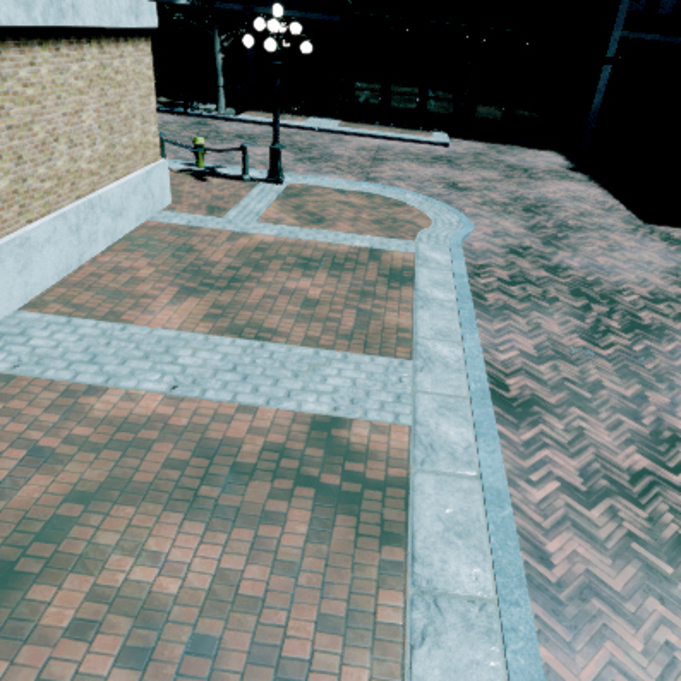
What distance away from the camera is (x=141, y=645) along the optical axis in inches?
141

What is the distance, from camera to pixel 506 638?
145 inches

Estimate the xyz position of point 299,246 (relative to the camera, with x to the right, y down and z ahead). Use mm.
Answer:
(-706, -1689, 9798)

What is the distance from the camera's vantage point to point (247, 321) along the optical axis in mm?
7292

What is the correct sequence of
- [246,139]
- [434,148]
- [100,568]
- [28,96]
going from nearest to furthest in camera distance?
[100,568], [28,96], [246,139], [434,148]

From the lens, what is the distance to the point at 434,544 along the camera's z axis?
14.2 feet

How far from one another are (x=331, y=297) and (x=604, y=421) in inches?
158

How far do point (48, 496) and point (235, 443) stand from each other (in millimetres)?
1541

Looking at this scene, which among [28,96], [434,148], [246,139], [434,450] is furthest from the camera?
[434,148]

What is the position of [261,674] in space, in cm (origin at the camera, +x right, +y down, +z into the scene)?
(-48, 206, 345)

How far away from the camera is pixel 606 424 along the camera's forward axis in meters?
6.06

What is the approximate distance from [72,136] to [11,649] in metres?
6.76

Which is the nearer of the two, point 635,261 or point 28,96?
point 28,96

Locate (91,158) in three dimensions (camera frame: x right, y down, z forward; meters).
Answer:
(-3.74, -2.76, 8.50)

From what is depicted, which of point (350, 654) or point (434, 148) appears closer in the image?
point (350, 654)

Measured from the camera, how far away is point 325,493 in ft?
15.6

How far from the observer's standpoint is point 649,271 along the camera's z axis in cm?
1042

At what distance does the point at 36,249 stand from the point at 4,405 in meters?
2.68

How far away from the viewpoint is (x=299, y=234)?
1027cm

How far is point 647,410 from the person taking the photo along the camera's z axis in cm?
635

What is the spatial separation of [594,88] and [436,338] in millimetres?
18421

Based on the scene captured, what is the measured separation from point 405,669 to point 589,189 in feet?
52.4
